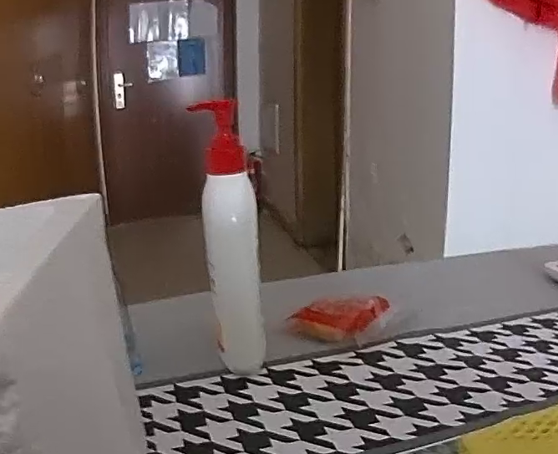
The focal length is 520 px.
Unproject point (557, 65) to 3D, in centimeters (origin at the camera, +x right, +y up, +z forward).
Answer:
(83.2, 54.3, 138.4)

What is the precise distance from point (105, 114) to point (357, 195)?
2287mm

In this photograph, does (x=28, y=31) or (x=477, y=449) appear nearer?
(x=477, y=449)

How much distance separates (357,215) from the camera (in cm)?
214.0

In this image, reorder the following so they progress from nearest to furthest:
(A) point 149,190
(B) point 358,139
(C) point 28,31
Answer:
(C) point 28,31 < (B) point 358,139 < (A) point 149,190

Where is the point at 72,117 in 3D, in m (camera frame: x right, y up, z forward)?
(-1.124, 0.627, 2.608)

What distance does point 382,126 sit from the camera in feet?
5.931

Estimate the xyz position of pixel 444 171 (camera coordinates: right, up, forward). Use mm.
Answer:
(470, 169, 1428)

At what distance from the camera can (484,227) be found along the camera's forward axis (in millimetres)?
1475

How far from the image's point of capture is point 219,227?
1.151 ft

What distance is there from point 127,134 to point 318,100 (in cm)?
158.6

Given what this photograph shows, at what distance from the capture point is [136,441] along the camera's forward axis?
0.263m

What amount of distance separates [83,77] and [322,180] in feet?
5.443

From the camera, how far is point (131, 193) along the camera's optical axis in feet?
12.392

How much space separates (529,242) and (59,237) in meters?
1.613

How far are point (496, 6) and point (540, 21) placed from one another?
0.138m

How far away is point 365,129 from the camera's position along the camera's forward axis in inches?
77.80

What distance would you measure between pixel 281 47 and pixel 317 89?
1.753ft

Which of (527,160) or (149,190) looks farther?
(149,190)

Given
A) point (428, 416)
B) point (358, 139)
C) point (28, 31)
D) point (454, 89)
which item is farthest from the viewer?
point (358, 139)

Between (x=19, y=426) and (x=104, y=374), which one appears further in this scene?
(x=104, y=374)

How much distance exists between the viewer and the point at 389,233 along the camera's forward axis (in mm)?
1841

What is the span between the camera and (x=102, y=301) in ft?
0.776
